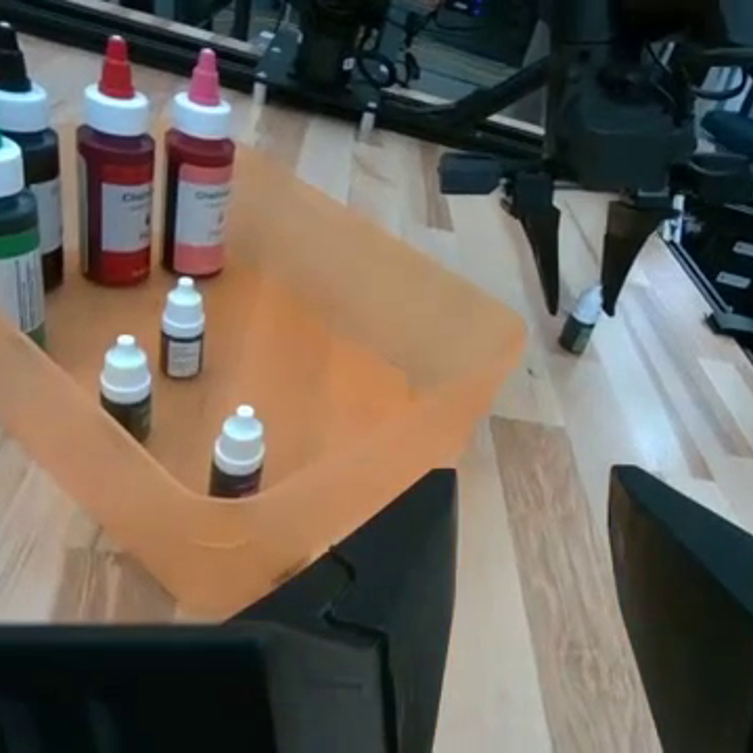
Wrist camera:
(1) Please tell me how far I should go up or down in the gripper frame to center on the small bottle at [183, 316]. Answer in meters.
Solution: 0.021 meters down.
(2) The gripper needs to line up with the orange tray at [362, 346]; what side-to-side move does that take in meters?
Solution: 0.078 meters to the left.
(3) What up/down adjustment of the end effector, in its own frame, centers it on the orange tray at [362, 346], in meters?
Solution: 0.059 meters down.
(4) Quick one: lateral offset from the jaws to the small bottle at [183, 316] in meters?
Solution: 0.146 meters to the left.
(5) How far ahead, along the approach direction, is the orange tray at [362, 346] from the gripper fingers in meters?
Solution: 0.283 meters.
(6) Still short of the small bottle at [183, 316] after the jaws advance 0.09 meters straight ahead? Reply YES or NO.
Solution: YES.
